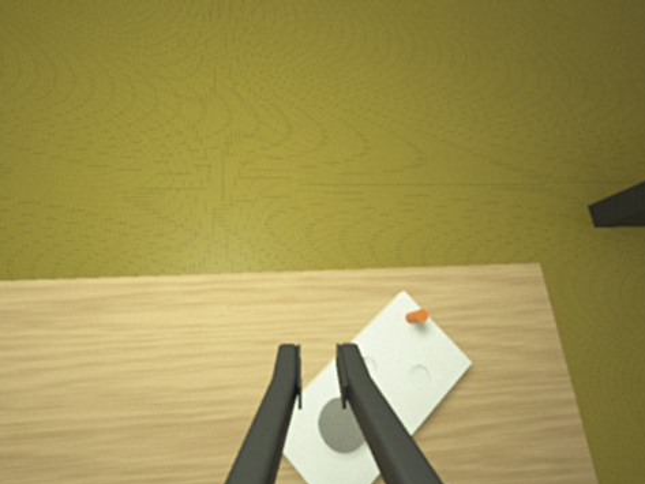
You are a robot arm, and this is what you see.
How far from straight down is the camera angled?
21 deg
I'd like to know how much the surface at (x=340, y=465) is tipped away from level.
0 deg
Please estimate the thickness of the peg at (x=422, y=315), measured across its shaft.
1.4cm
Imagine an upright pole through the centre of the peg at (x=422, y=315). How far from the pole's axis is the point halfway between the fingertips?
15.7cm
